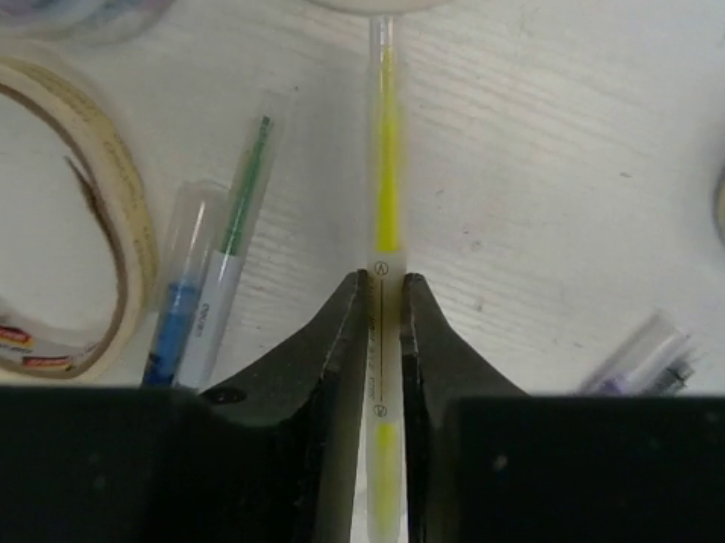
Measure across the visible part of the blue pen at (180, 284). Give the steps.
Real size ≈ 1.3 cm
Edges: (162, 280), (200, 289)
Apparent size = √((200 - 162)² + (289 - 280)²) = 39 px
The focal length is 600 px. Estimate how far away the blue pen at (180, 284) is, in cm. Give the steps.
Depth = focal length · real size / apparent size = 600 · 1.3 / 39 = 20.0 cm
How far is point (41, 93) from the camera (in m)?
0.17
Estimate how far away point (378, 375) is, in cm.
15.7
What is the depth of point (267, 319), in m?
0.20
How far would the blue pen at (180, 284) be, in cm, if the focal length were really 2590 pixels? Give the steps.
Depth = focal length · real size / apparent size = 2590 · 1.3 / 39 = 86.3 cm
